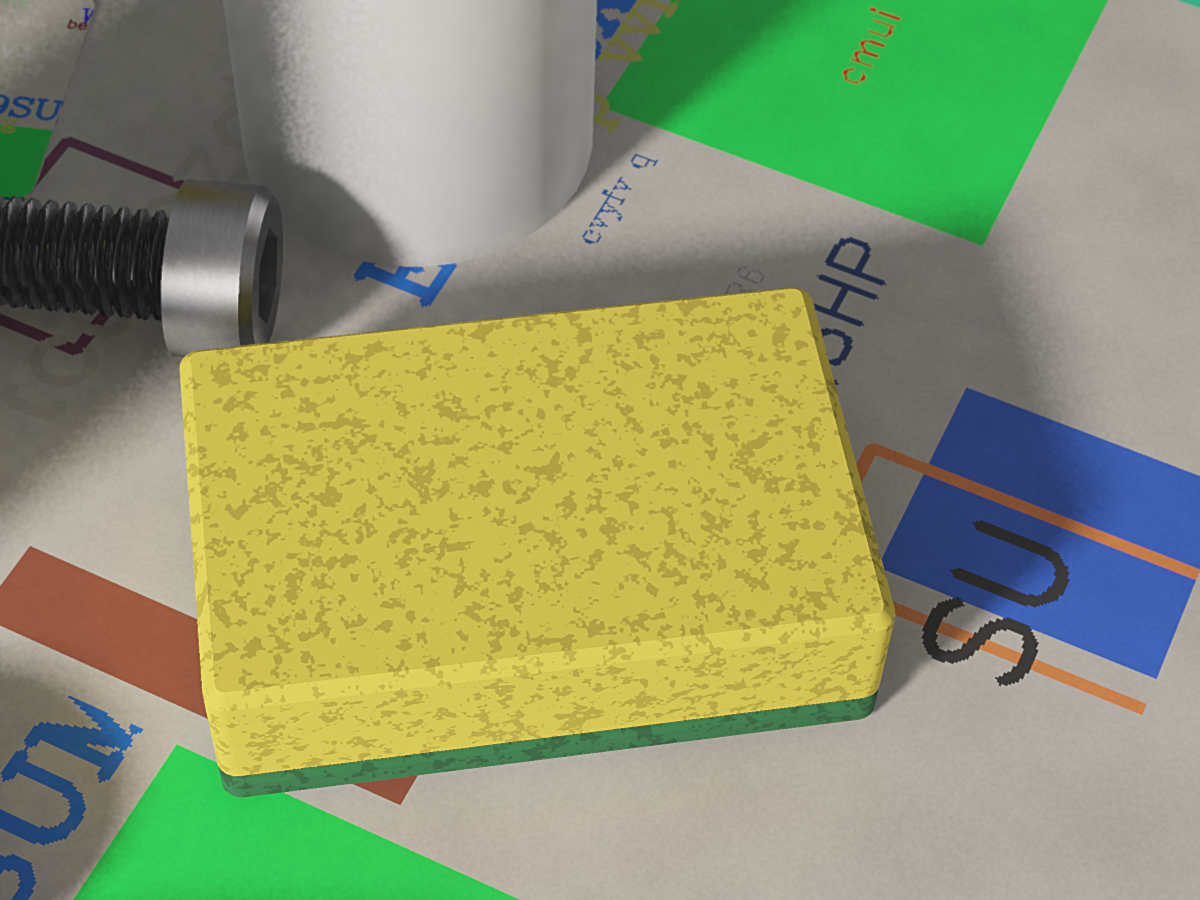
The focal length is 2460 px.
farther from lens, the spot at (370, 677) or the spot at (516, 123): spot at (516, 123)
depth of the sponge at (526, 540) (cm): 37.8
the spot at (871, 584) z-depth (cm): 37.5
range the sponge at (526, 540) to the spot at (591, 670) (cm): 2.4
the spot at (991, 729) depth (from camera) (cm): 39.5
the spot at (516, 123) distance from the spot at (94, 297) (cm): 7.9
the spot at (591, 670) distance to camera (cm): 36.8
